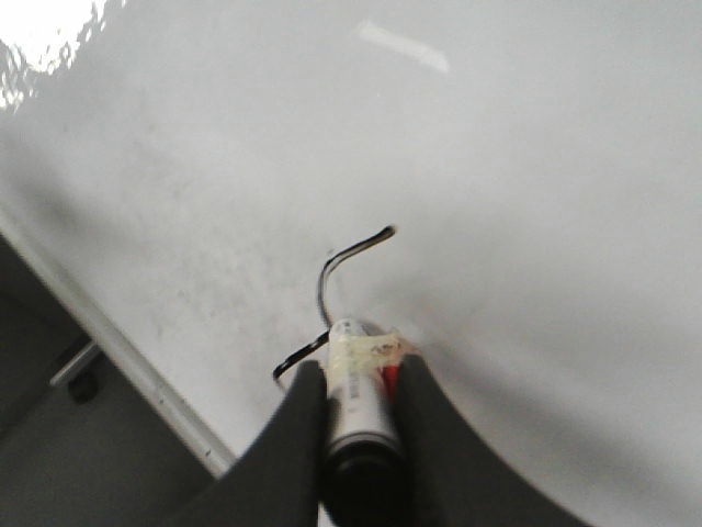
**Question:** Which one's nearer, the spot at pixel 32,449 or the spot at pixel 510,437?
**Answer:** The spot at pixel 510,437.

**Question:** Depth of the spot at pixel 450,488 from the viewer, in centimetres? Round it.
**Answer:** 7 centimeters.

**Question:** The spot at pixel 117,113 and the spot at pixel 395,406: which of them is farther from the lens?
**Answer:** The spot at pixel 117,113.

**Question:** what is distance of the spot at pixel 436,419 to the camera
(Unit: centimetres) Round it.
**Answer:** 8 centimeters.

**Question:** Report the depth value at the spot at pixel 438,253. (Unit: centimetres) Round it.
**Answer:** 18 centimeters.

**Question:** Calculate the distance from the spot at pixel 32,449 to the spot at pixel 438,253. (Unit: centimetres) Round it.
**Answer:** 151 centimeters.

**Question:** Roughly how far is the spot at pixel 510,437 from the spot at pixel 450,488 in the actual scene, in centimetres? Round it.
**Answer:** 13 centimeters.

